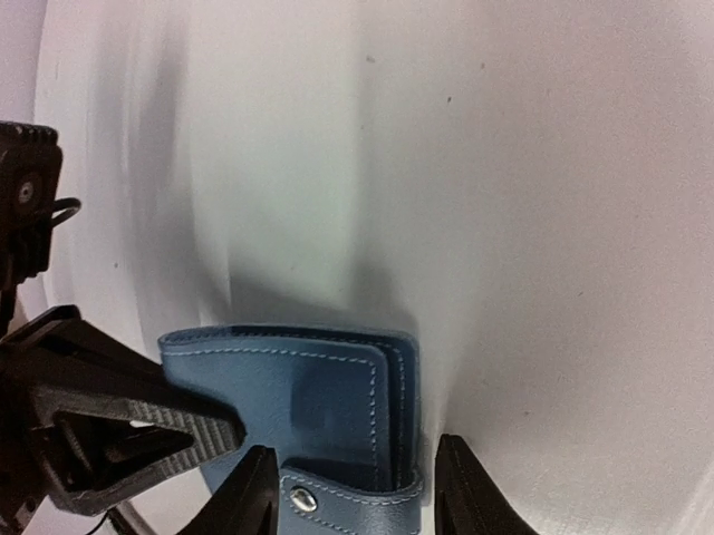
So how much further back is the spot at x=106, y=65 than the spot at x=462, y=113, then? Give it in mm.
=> 110 mm.
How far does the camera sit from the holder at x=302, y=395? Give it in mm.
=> 98 mm.
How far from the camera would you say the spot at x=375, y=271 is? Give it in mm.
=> 100 mm.
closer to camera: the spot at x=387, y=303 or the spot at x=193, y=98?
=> The spot at x=387, y=303.
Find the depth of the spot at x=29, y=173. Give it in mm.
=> 94 mm.
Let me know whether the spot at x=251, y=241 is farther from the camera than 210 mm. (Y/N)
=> N.
